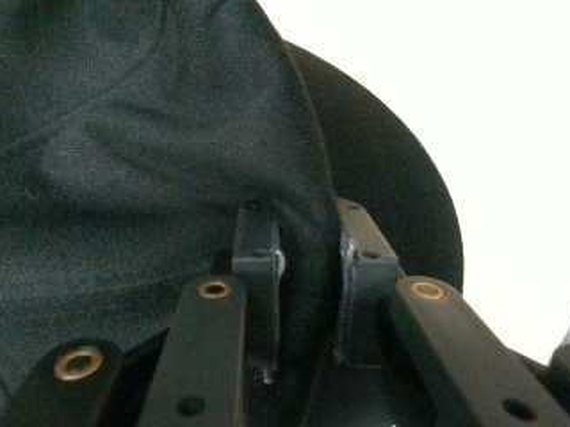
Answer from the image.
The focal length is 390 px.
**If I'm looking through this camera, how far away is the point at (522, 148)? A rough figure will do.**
23 centimetres

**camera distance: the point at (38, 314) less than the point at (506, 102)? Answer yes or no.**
yes

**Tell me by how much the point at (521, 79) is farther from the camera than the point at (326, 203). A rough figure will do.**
12 centimetres

